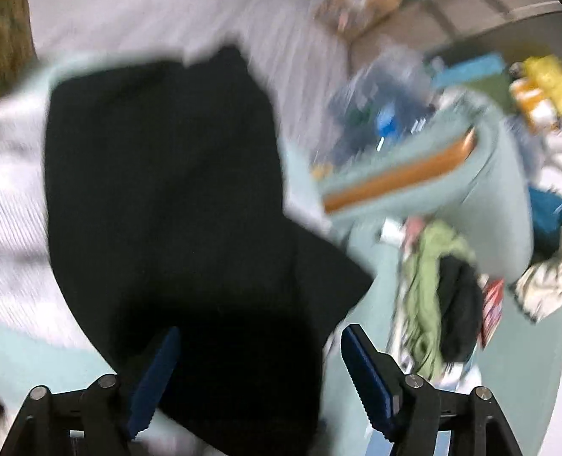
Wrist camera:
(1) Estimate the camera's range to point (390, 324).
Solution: 35.4 centimetres
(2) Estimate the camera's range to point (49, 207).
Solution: 12.1 centimetres
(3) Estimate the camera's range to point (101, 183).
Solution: 14.1 centimetres
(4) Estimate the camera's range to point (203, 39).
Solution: 70.0 centimetres
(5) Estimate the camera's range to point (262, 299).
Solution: 18.8 centimetres
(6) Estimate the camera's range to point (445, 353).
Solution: 29.6 centimetres
